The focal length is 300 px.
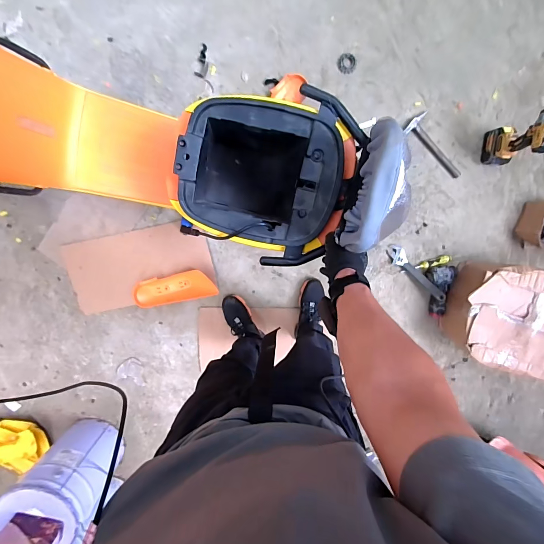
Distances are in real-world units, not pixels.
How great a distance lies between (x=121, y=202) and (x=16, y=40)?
2.005 feet

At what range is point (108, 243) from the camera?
1189 millimetres

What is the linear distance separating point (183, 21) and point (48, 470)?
168.0cm

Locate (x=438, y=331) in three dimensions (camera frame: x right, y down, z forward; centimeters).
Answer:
(71.1, 25.2, 129.5)

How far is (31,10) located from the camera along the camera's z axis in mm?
1041

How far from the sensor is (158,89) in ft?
3.590

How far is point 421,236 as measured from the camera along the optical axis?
1218 millimetres

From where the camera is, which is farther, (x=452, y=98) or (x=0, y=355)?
(x=0, y=355)

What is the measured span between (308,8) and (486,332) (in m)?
1.295

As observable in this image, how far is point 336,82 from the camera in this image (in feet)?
3.625

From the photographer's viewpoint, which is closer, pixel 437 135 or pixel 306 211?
pixel 306 211

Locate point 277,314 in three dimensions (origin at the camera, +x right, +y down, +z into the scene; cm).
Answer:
(2.4, 17.8, 127.8)

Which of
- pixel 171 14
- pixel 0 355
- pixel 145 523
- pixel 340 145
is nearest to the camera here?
pixel 145 523

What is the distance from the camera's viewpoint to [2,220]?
46.66 inches

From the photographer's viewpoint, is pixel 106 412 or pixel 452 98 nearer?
pixel 452 98

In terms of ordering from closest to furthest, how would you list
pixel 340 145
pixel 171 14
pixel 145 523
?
pixel 145 523 → pixel 340 145 → pixel 171 14

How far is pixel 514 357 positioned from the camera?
1119 mm

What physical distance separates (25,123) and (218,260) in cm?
68.8

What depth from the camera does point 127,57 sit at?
108.3cm

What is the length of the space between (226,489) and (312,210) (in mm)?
462

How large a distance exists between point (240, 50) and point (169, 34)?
0.260 meters

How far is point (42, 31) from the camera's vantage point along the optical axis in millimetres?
1057

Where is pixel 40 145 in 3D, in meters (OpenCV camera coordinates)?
(-0.616, -0.337, 0.810)
